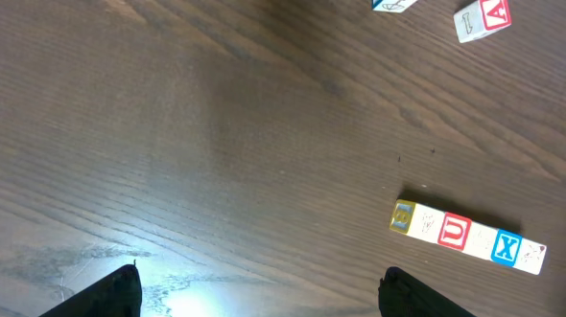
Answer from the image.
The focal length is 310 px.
Input: if the hand moves 4 inches straight ahead, does it still fall short of the block at (483, 18)
Write 1 for yes and 0 for no.
Output: 1
Input: Do I correct left or right to get aligned with the block at (483, 18)?
Output: Right, no doubt.
Input: In the wrist cam view, is the block at (483, 18) up or down from where the gripper points, and by how much in inches?
Output: That's 3.0 inches up, gripper frame.
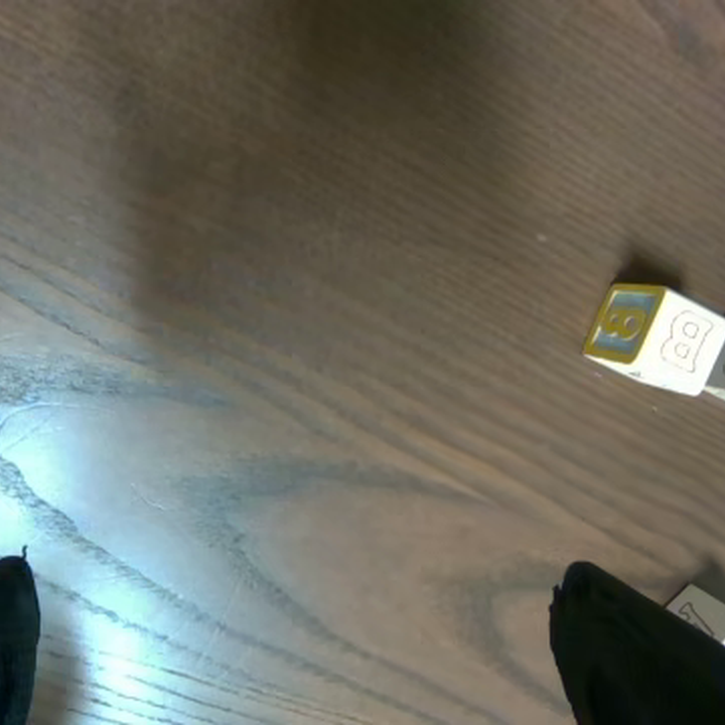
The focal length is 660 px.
Input: if the hand moves 10 inches straight ahead, does it still fall short of the white block at (657, 339)
Write 1 for yes and 0 for no.
Output: 0
Input: Do I correct left or right to get aligned with the white block at (657, 339)?
Output: Right, no doubt.
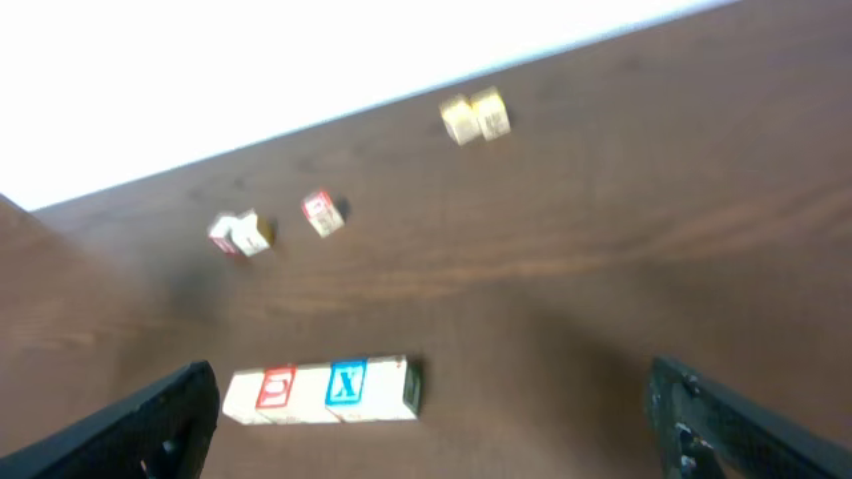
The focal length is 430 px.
Input: if the hand moves 7 inches straight ahead, does it still fall short of the block at (457, 112)
Write 1 for yes and 0 for no.
Output: 1
Input: Do I correct left or right to get aligned with the block at (457, 112)?
Output: Right, no doubt.
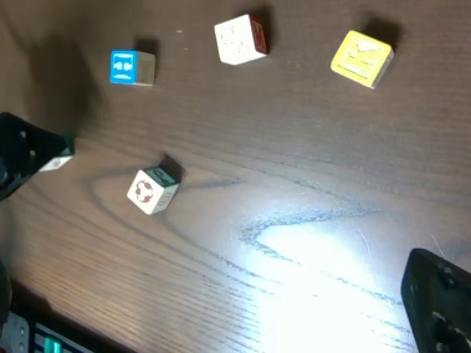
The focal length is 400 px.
Input: if the hand moves 10 inches straight ahead, does it still fall short of the yellow block at (363, 57)
Write 1 for yes and 0 for no.
Output: 0
Input: Do I correct left or right to get aligned with the white block at (241, 40)?
Output: Right, no doubt.
